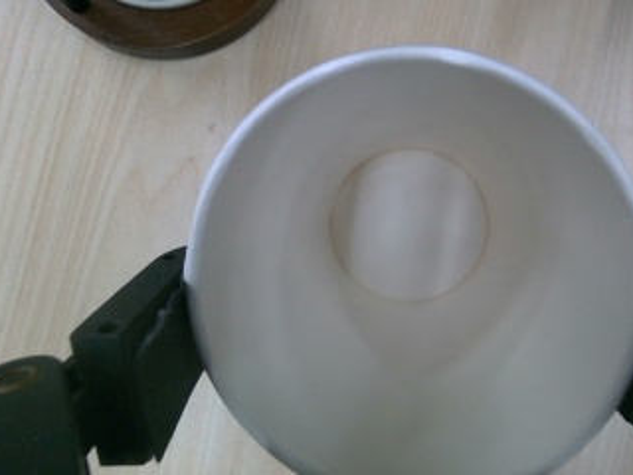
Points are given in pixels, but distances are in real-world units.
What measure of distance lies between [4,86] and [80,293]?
0.088 metres

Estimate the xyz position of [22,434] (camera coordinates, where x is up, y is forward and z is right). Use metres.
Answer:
(-0.024, 0.054, -0.035)

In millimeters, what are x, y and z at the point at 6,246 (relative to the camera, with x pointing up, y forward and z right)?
(-4, 179, -123)

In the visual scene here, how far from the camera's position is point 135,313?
0.070 meters

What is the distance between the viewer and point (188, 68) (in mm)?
172

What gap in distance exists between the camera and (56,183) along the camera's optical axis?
0.581ft

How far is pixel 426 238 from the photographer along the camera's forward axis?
15.1 centimetres

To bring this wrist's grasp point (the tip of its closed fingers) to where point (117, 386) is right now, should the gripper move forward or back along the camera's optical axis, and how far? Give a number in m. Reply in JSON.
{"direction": "back", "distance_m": 0.047}

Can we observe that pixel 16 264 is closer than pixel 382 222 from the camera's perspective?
No

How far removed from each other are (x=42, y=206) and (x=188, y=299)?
130 mm

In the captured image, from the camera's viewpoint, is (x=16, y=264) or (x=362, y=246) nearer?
(x=362, y=246)

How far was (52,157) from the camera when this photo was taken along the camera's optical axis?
0.581 ft

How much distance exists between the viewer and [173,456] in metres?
0.175

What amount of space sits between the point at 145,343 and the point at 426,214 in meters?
0.108

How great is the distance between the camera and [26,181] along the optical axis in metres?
0.178

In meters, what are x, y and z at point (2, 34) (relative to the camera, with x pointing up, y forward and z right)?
(0.080, 0.178, -0.124)

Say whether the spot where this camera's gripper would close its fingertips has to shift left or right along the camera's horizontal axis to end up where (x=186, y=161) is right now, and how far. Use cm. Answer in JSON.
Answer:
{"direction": "left", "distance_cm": 6.8}

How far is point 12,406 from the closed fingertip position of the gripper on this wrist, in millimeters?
80

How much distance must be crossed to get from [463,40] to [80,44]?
0.151 meters

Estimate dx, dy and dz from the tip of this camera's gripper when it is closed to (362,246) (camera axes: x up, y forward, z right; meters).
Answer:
(0.004, 0.042, -0.001)

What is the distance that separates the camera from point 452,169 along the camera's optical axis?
14.4cm

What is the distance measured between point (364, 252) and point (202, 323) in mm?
82

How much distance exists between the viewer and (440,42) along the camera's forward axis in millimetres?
164

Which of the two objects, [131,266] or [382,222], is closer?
[382,222]

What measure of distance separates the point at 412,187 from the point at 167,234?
9.7cm
